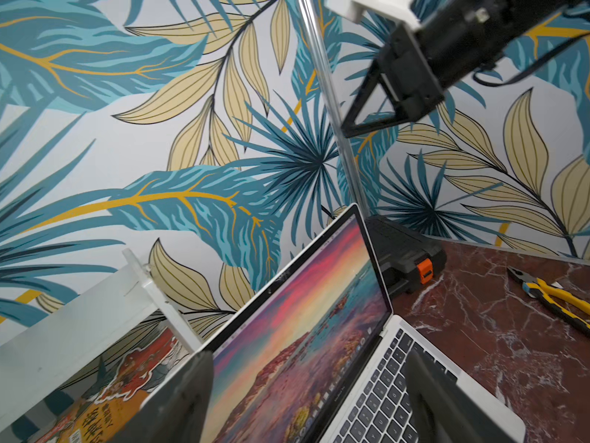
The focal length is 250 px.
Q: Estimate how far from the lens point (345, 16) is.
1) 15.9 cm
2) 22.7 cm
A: 2) 22.7 cm
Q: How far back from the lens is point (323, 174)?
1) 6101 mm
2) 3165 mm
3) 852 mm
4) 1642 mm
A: 3) 852 mm
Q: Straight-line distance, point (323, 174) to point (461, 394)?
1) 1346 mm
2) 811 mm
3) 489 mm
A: 2) 811 mm
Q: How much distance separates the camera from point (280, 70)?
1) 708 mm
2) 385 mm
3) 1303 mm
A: 1) 708 mm
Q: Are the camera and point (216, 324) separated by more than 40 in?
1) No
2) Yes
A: 1) No
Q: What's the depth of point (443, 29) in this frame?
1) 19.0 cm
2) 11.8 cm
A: 1) 19.0 cm
